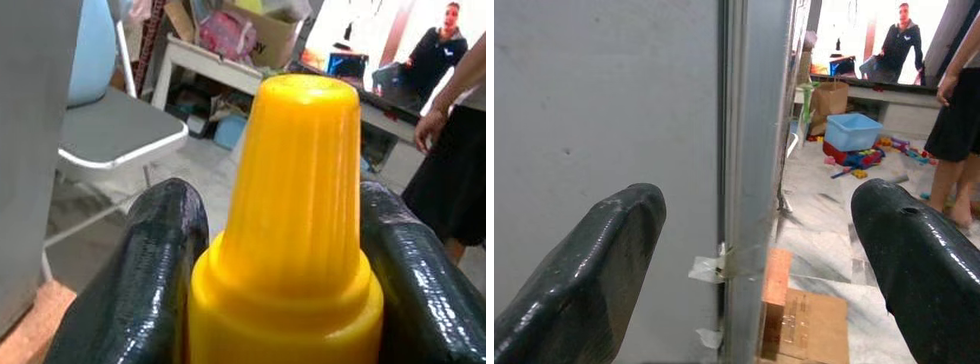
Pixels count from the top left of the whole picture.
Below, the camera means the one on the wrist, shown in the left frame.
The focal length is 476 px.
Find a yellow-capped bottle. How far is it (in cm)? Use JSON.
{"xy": [285, 277], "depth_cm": 6.1}
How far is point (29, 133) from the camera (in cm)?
59.3
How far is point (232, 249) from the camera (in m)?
0.07
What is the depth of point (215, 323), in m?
0.07
